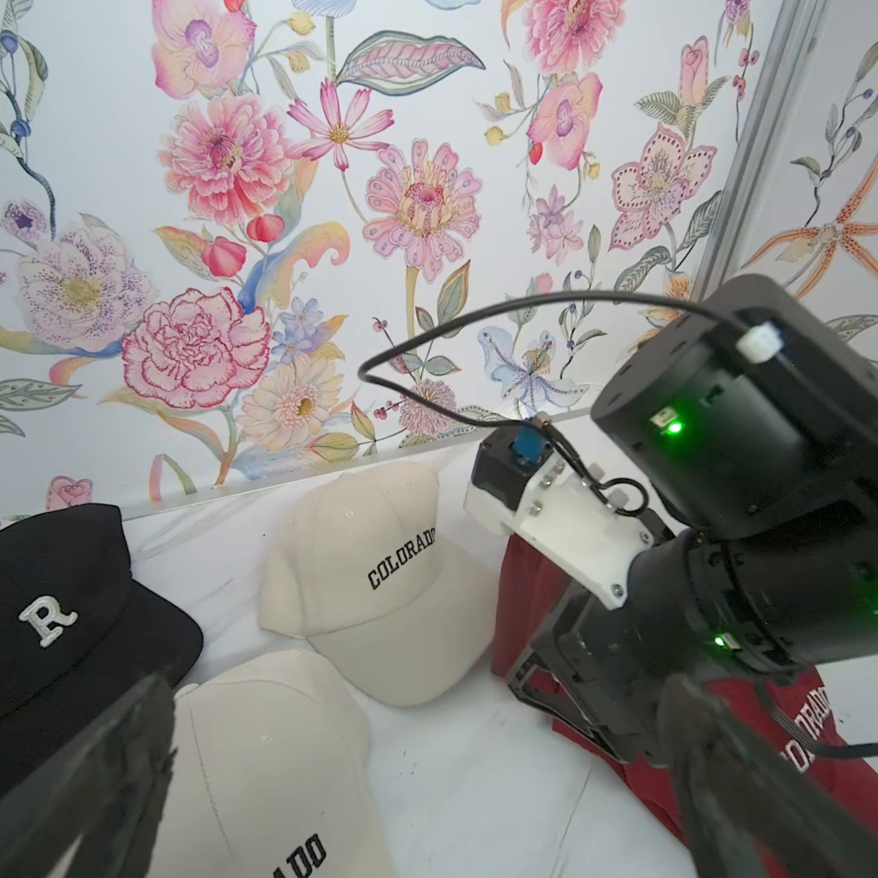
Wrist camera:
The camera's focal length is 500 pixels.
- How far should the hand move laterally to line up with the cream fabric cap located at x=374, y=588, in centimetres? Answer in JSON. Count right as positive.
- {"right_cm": -3.8}
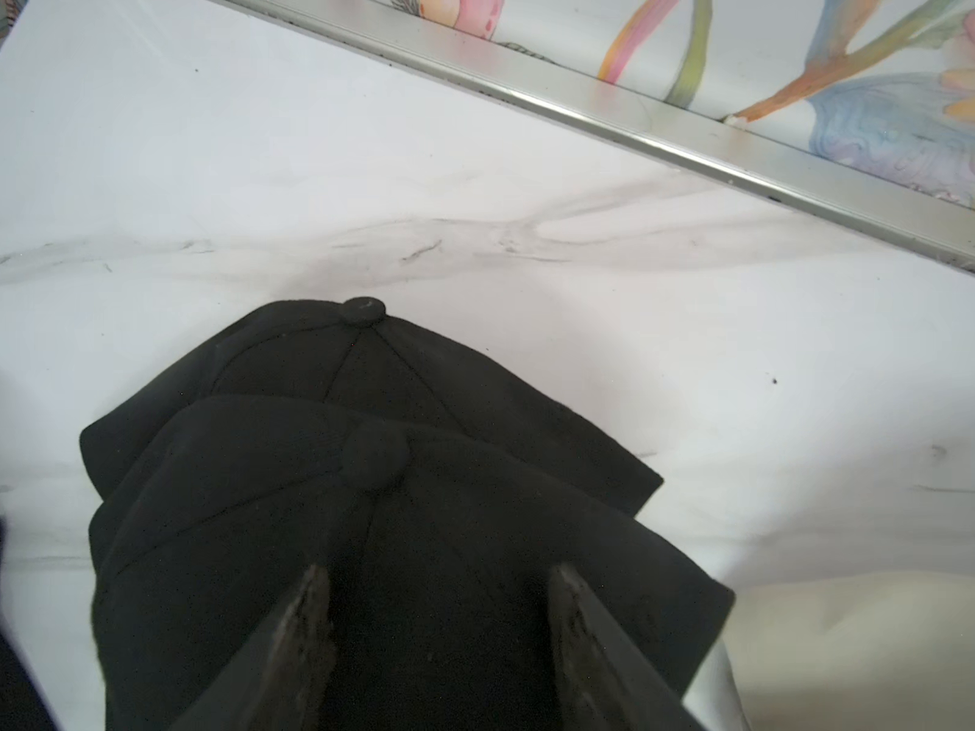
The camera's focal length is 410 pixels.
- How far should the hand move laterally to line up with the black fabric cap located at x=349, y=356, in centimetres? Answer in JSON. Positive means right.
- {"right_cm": -2.8}
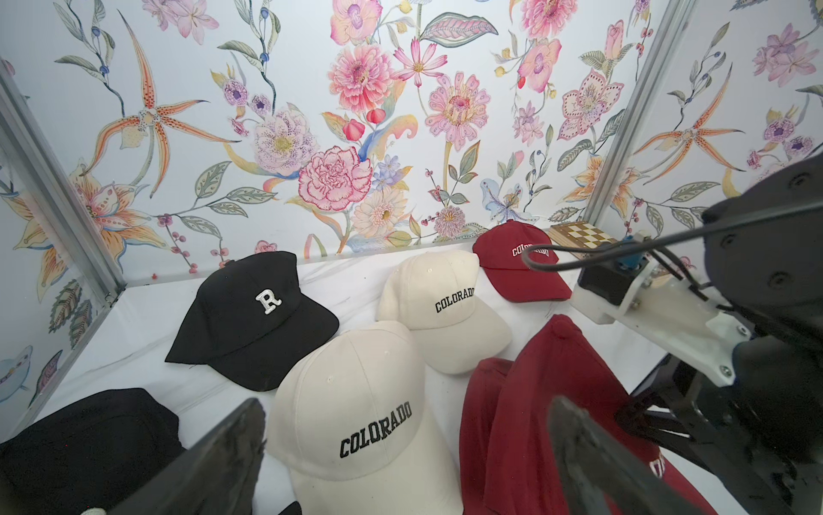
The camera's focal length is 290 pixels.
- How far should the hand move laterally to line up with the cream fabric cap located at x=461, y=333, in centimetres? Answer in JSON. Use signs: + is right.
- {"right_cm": 8.7}
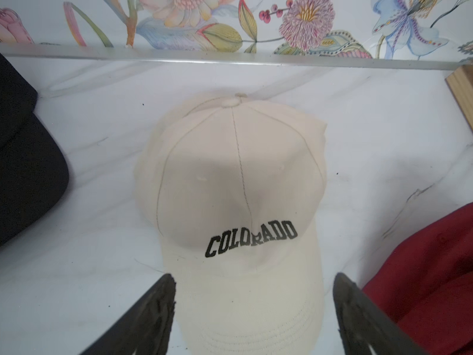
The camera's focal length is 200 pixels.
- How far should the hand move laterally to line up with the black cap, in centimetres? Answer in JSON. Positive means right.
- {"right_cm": -25.2}
